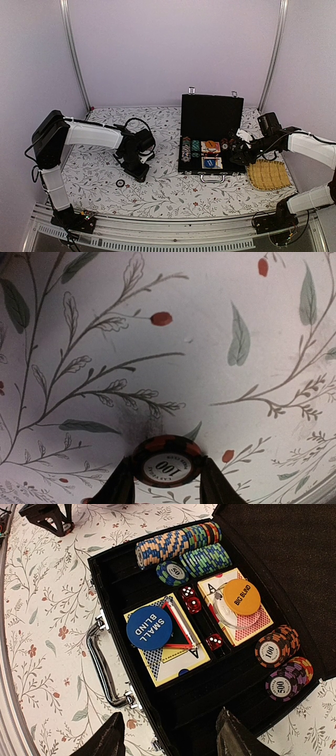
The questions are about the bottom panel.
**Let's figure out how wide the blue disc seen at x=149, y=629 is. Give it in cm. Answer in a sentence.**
The real width of the blue disc seen at x=149, y=629 is roughly 4.7 cm.

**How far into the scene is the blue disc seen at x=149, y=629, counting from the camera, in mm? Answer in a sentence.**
The range from the camera to the blue disc seen at x=149, y=629 is 182 mm.

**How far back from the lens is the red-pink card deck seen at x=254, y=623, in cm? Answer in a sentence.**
The range from the camera to the red-pink card deck seen at x=254, y=623 is 19.8 cm.

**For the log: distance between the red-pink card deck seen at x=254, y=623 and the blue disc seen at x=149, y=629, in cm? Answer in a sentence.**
The segment joining the red-pink card deck seen at x=254, y=623 and the blue disc seen at x=149, y=629 has a length of 12.4 cm.

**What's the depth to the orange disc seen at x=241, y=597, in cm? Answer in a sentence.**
From the lens, the orange disc seen at x=241, y=597 is about 19.5 cm away.

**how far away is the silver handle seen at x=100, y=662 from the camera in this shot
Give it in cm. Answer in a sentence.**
The z-distance from the camera to the silver handle seen at x=100, y=662 is 20.3 cm.

